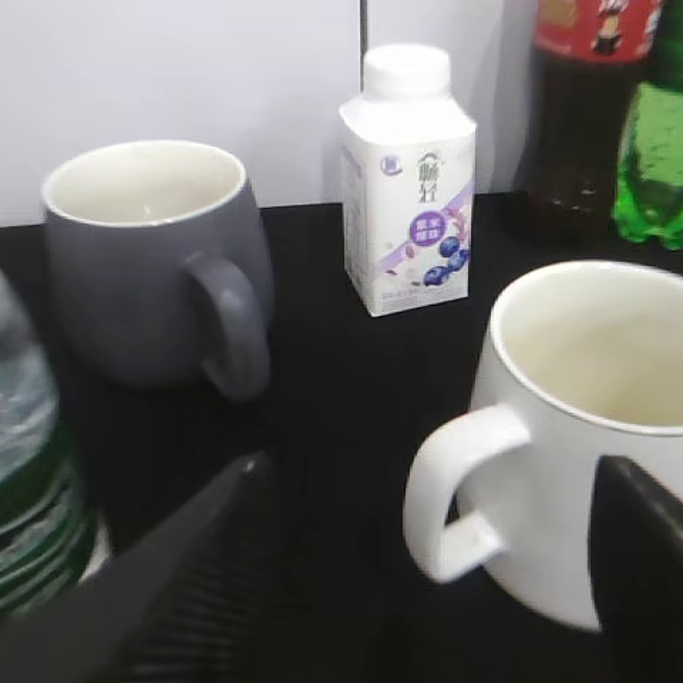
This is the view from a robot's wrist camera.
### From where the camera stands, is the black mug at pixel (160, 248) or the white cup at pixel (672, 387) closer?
the white cup

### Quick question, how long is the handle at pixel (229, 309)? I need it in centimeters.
5.5 centimeters

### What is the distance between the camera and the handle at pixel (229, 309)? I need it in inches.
9.9 inches

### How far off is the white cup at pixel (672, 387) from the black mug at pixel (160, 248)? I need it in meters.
0.185 meters

